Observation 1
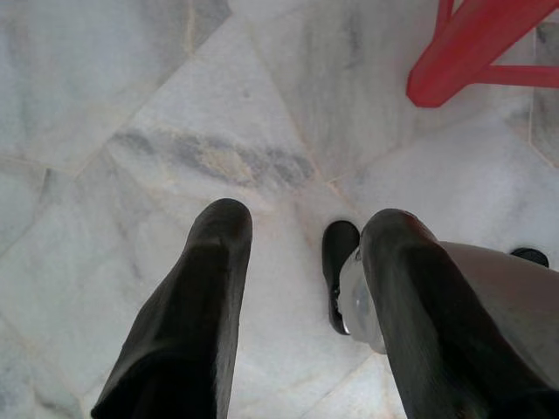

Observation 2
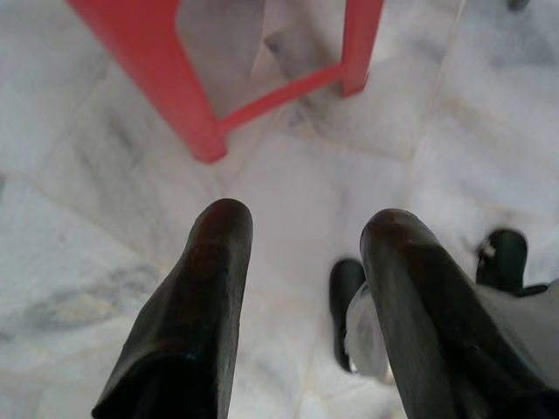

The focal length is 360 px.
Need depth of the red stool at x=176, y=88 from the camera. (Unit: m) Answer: 0.372
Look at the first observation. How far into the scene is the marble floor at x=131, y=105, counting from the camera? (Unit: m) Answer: 0.695
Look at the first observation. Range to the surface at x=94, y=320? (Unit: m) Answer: 0.704
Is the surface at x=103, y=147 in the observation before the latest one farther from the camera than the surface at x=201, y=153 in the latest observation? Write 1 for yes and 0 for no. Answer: 1
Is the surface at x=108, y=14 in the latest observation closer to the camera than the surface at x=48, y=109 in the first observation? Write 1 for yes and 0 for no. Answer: 1
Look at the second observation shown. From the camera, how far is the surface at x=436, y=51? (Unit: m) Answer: 0.652
